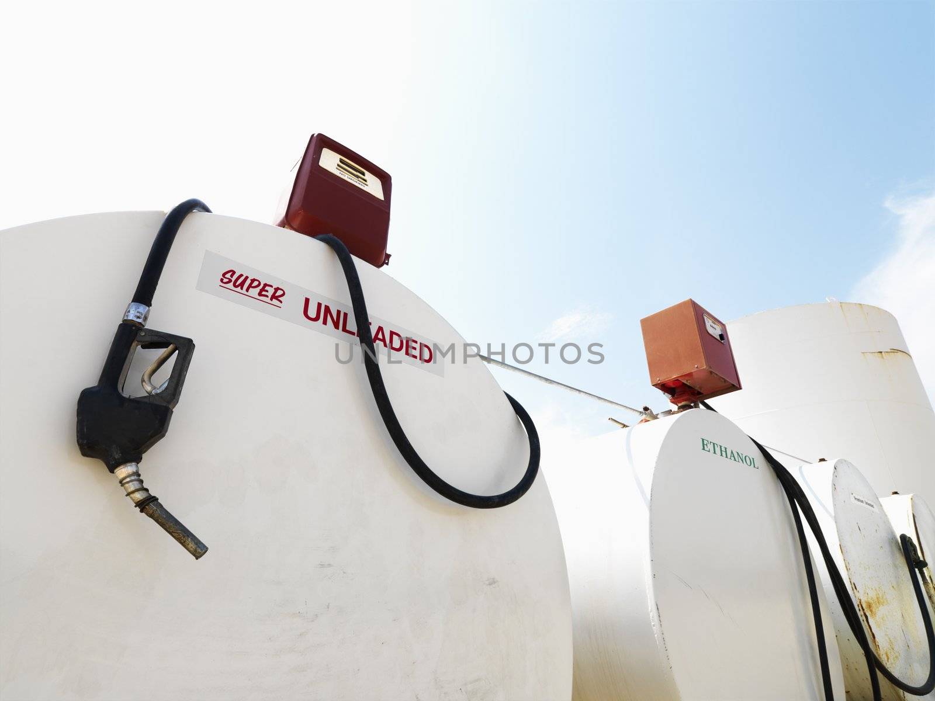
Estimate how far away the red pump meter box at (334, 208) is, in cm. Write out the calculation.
Endpoints: (283, 212), (389, 257)
Physical size ≈ 29.7 cm
Size in pixels = √((389 - 283)² + (257 - 212)²) = 115 px
Focal length ≈ 540 px
Depth = focal length × physical size / size in pixels = 540 × 29.7 / 115 = 139.5 cm
